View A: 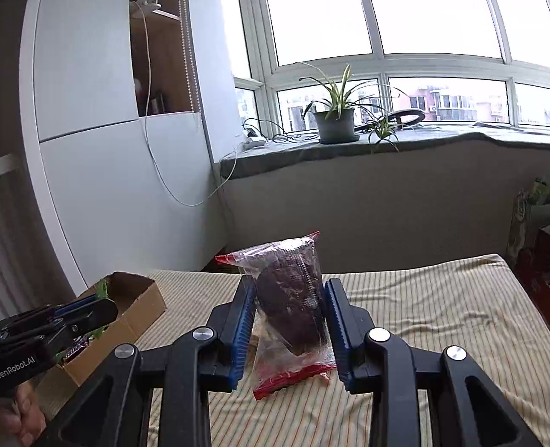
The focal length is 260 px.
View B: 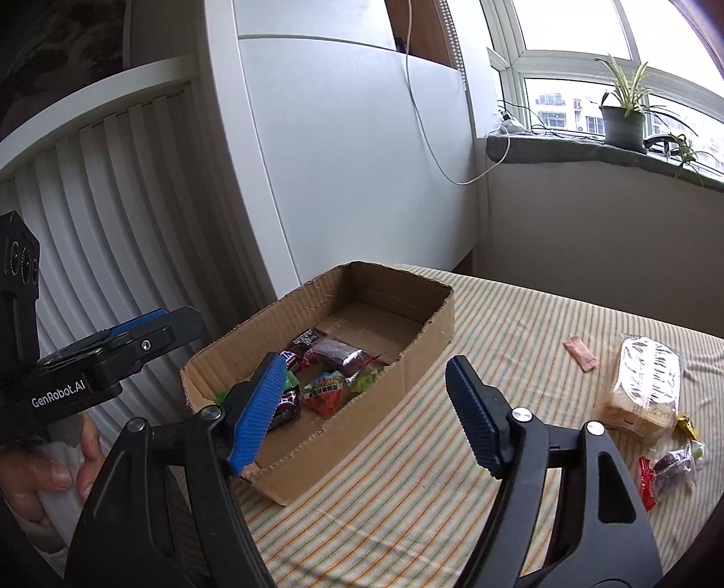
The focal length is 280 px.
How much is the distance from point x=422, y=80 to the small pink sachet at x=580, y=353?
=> 54.5 cm
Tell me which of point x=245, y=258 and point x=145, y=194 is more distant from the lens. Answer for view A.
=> Point x=145, y=194 is deeper.
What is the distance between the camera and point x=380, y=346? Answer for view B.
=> Approximately 30.8 cm.
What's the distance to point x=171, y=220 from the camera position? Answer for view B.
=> I'd say 31.4 cm.
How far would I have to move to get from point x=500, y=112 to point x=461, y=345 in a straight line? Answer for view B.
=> Somewhere around 96.8 cm.
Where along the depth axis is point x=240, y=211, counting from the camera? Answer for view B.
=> 27.4 cm.
